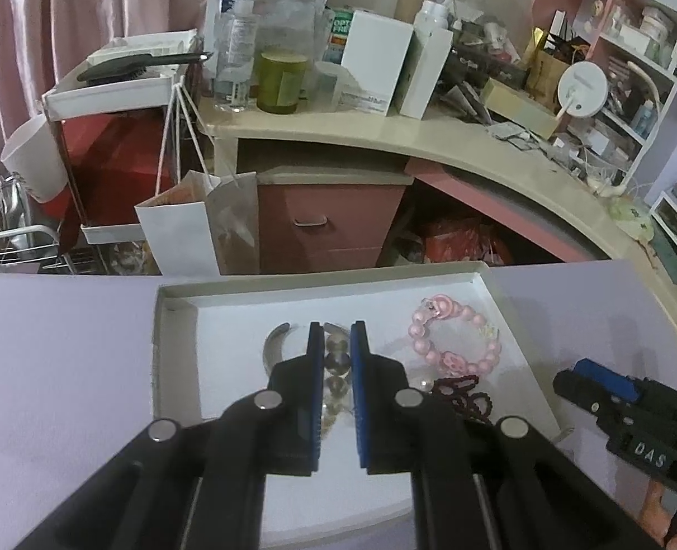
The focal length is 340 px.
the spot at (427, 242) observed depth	98.3 centimeters.
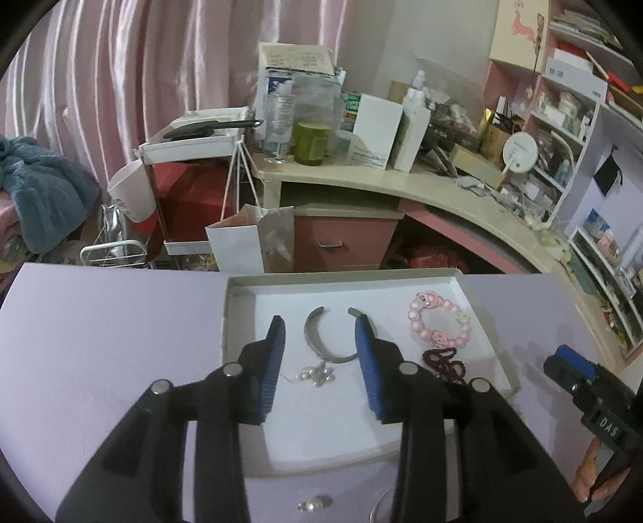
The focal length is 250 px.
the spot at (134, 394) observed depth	15.4 centimeters.
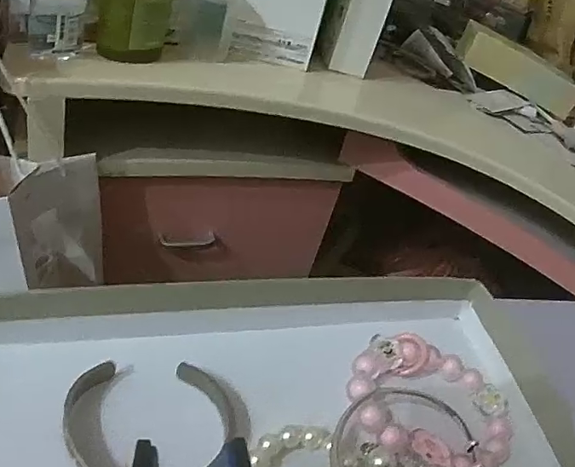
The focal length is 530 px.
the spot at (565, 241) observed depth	61.6 centimeters.
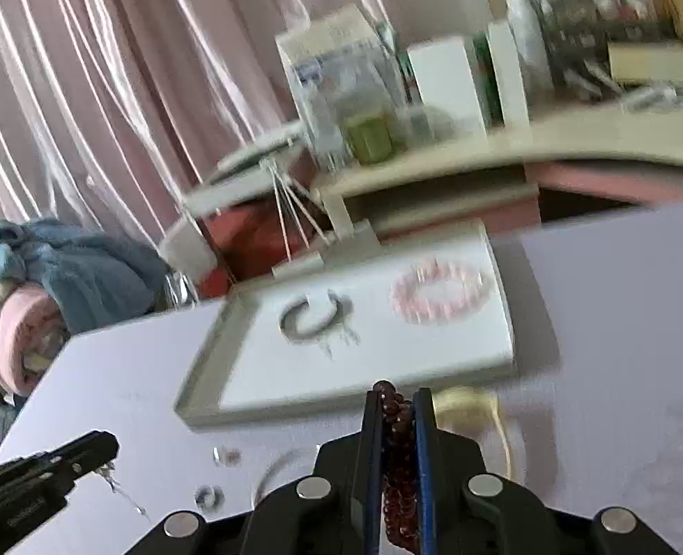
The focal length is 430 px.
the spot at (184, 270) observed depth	78.8 centimeters.
